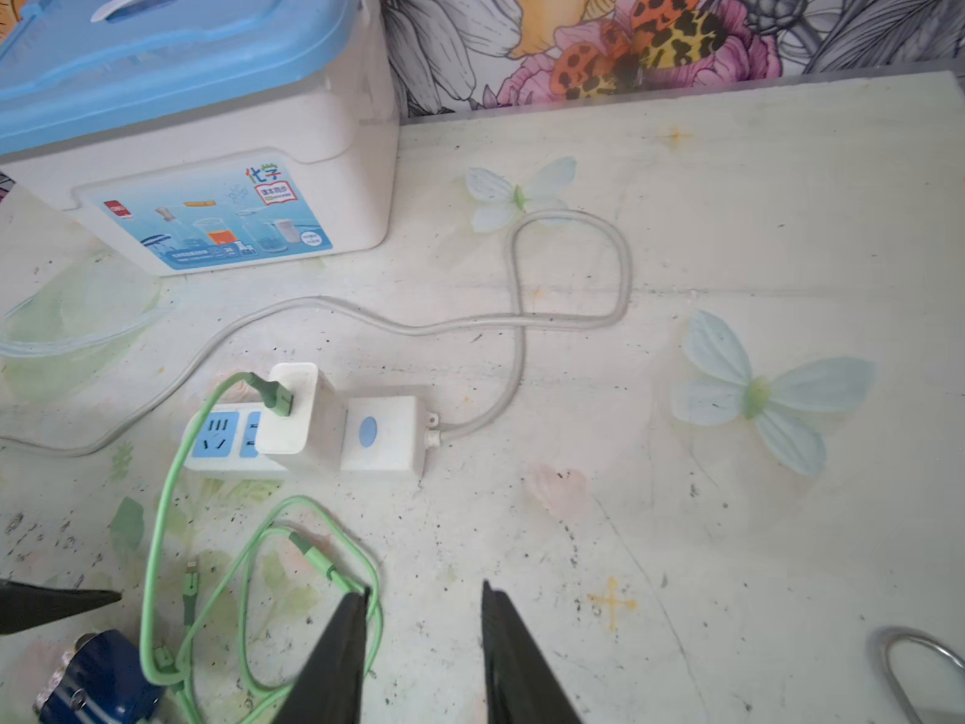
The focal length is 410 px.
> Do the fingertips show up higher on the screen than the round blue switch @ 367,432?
nope
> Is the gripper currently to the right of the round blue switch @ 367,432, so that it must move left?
yep
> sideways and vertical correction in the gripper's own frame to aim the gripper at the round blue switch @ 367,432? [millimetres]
left by 42 mm; down by 77 mm
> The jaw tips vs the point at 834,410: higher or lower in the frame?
lower
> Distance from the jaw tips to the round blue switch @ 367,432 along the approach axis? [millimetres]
181 mm
